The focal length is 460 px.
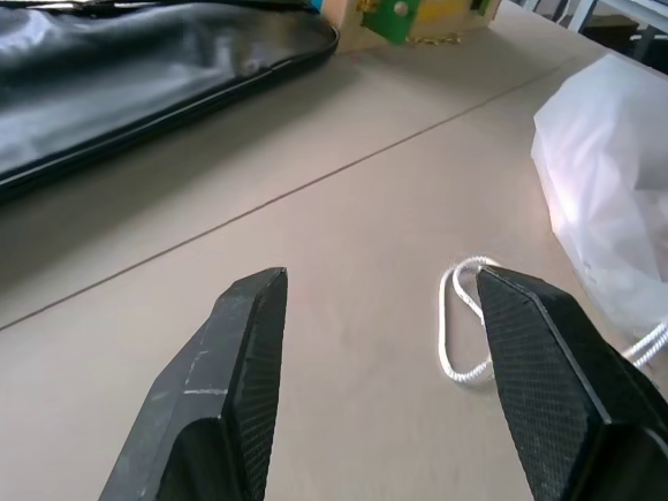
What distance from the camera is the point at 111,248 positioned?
0.719 ft

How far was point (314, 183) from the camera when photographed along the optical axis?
0.289 metres

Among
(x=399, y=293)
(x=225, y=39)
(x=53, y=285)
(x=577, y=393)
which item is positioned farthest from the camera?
(x=225, y=39)

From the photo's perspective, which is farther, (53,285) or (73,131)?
(73,131)

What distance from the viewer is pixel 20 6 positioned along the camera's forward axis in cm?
30.7

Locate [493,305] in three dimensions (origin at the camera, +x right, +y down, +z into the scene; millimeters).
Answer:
(34, 12, 96)

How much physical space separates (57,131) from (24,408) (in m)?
0.147

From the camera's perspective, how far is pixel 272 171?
28.9 cm

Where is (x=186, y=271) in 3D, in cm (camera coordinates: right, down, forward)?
(-7.1, 1.0, 22.0)

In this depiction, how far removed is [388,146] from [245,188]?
0.121 metres

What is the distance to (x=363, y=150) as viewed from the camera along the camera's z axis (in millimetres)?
327

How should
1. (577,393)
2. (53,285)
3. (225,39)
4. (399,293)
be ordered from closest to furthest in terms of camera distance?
1. (577,393)
2. (53,285)
3. (399,293)
4. (225,39)

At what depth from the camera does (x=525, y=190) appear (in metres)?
0.333

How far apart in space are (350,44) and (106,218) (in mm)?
307

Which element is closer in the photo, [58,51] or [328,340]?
[328,340]

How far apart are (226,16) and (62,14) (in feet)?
0.376

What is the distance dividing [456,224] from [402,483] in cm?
17.1

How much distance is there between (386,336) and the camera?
0.702 ft

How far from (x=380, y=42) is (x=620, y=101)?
241mm

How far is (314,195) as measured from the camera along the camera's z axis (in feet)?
0.920

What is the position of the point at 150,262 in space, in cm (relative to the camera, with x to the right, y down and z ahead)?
(-8.8, 0.6, 21.9)

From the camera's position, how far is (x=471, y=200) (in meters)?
0.310
